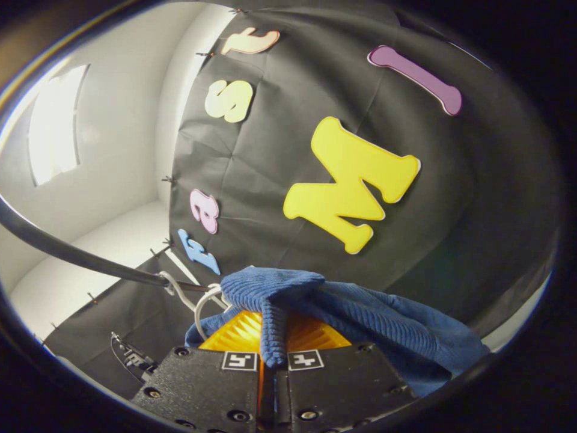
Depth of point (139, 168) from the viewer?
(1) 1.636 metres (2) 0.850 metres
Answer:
(1)
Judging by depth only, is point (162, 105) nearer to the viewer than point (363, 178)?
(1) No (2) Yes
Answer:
(1)
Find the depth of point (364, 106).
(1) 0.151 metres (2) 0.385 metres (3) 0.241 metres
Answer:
(2)
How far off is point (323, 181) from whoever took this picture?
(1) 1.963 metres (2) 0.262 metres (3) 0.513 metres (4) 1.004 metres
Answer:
(3)
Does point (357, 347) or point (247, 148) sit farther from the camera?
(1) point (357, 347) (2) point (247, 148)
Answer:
(2)
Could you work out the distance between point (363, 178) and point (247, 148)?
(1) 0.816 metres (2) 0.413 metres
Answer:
(2)
